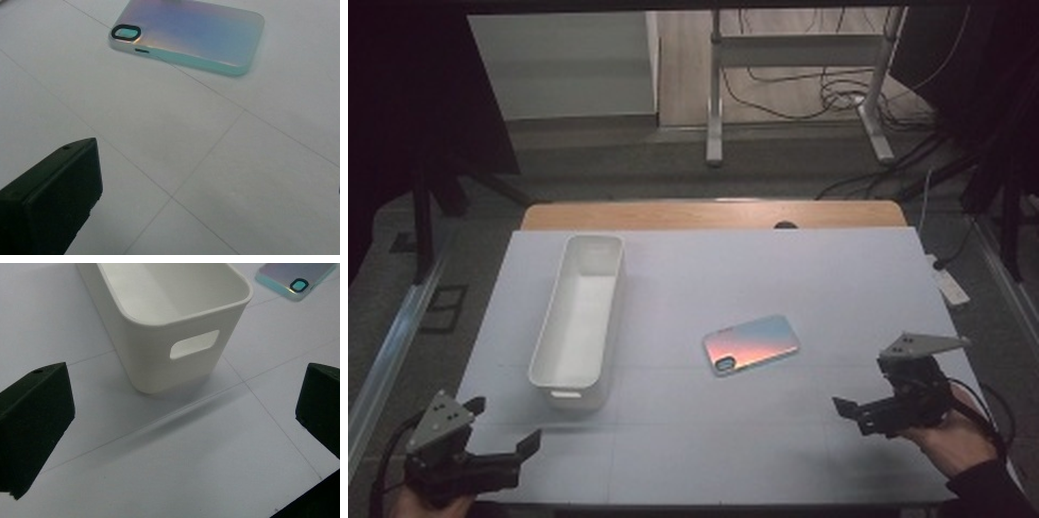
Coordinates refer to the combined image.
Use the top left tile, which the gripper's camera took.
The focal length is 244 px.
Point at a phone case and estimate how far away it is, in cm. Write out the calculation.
Location: (189, 32)
Endpoints: (119, 17), (256, 47)
Apparent span = √((256 - 119)² + (47 - 17)²) = 140 px
Actual span ≈ 14.6 cm
Distance = focal length · actual span / apparent span = 244 · 14.6 / 140 = 25.4 cm
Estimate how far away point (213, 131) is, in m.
0.198
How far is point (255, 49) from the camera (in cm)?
22.8
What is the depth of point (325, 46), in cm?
22.4
